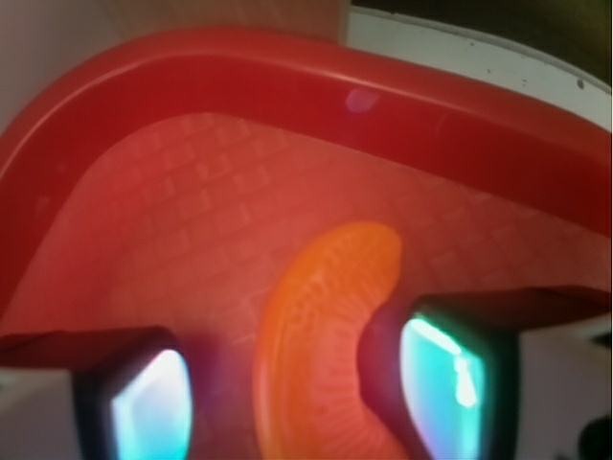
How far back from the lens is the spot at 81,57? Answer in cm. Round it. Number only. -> 9
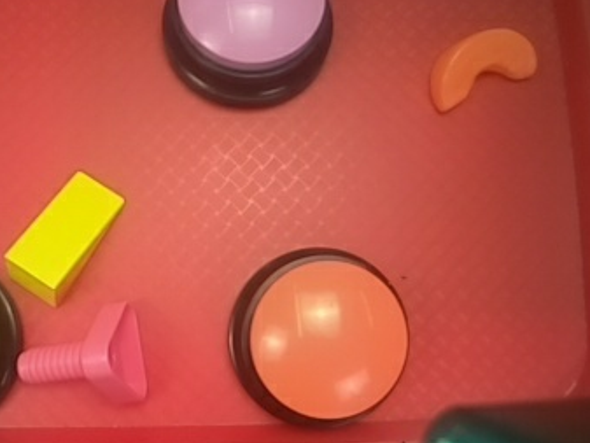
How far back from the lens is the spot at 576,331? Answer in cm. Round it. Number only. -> 32
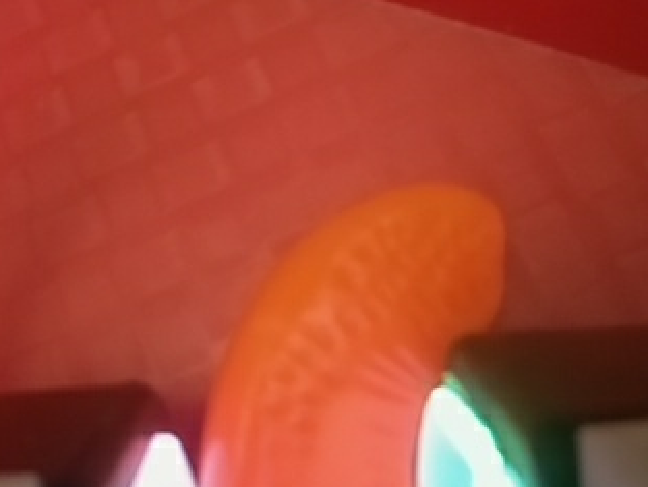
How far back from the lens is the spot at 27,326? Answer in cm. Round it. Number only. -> 8
